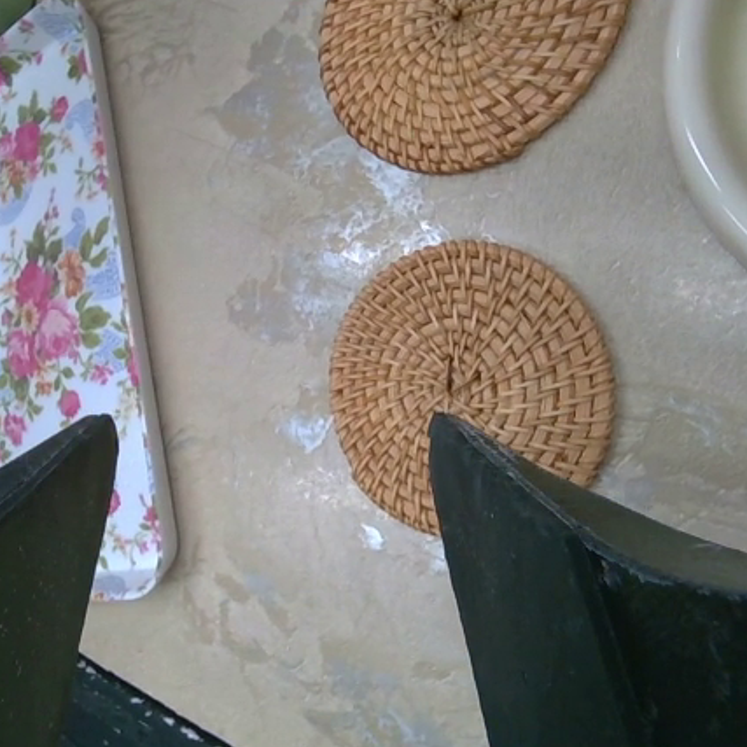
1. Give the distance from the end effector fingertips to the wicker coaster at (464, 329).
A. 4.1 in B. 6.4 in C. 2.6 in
A. 4.1 in
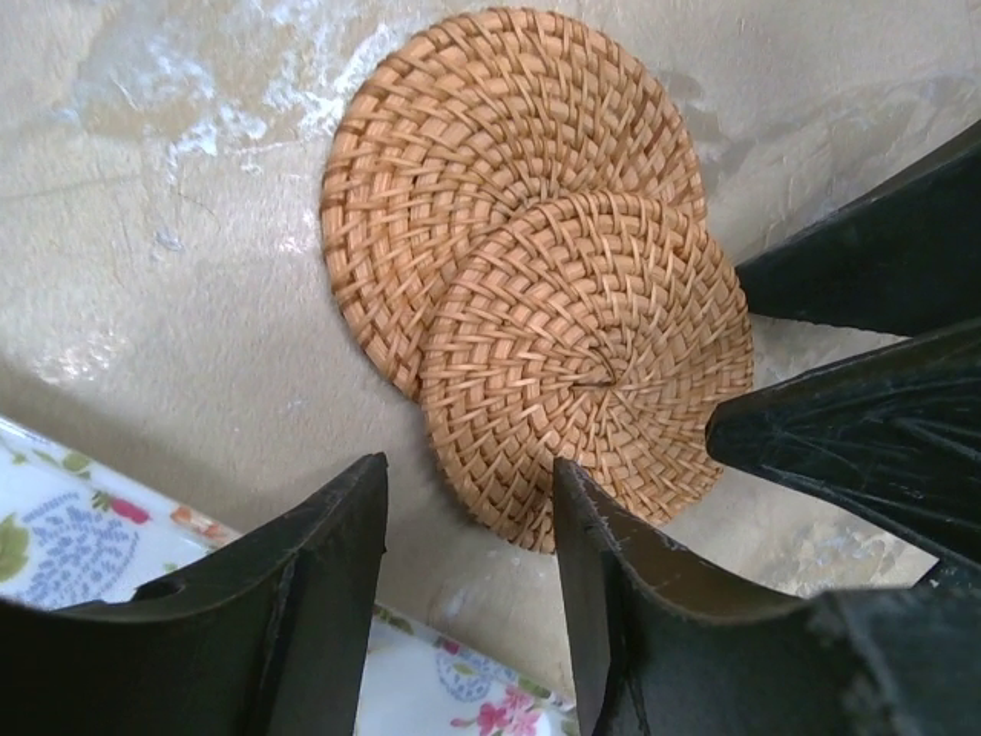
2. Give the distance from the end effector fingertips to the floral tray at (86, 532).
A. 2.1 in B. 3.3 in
B. 3.3 in
